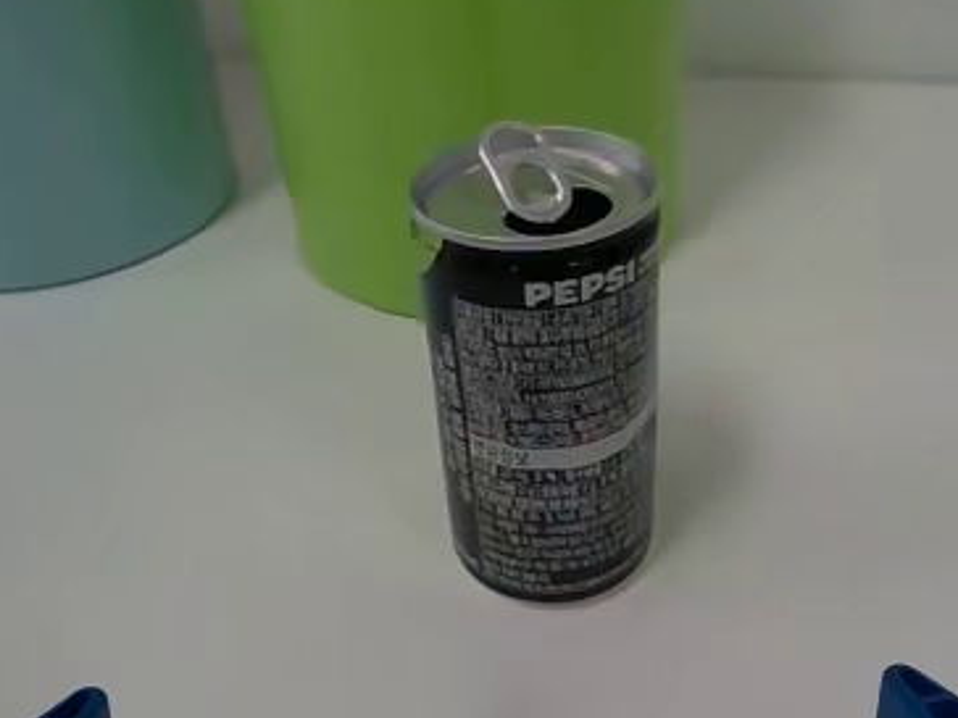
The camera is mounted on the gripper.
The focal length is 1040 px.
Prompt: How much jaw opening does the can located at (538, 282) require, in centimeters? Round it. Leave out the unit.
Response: 5

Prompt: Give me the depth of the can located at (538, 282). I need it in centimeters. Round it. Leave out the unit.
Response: 20

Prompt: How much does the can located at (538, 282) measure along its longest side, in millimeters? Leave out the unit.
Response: 110

